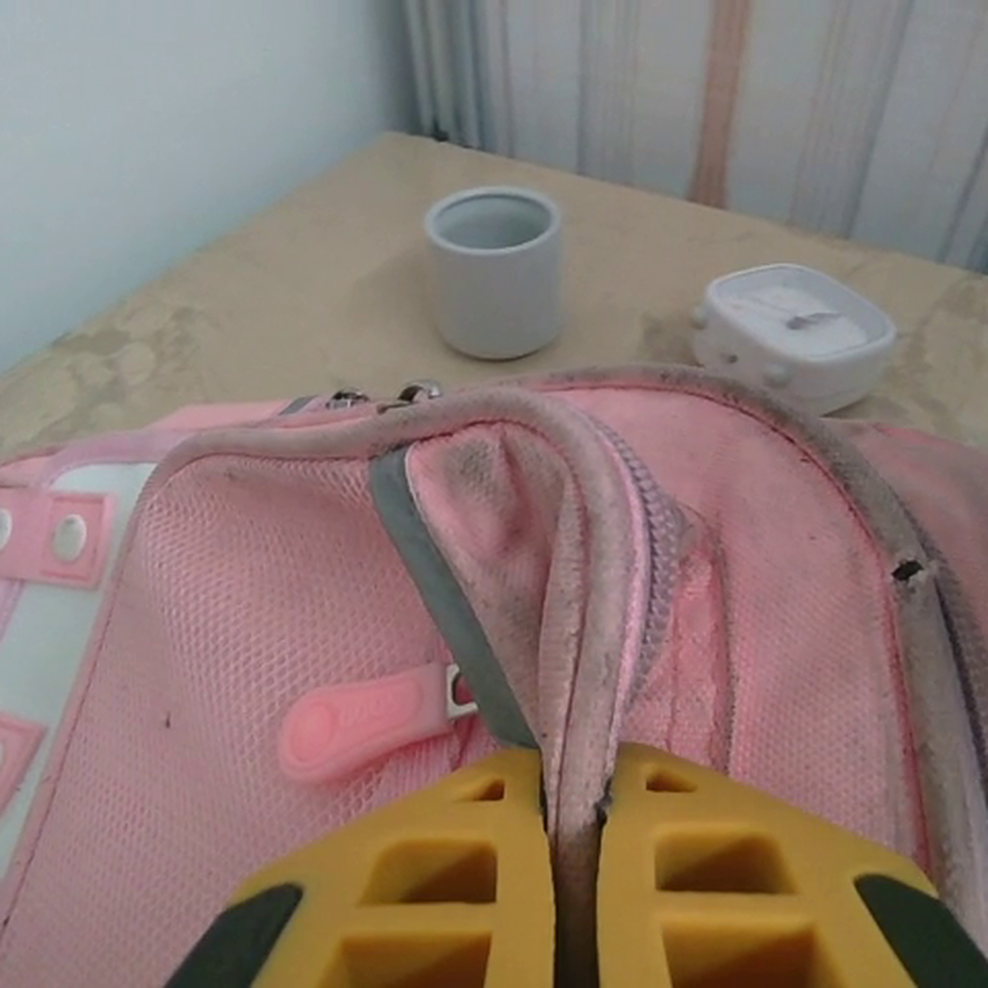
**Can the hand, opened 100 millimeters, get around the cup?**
Yep

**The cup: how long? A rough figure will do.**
About 100 millimeters

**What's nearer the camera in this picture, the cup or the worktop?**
The cup

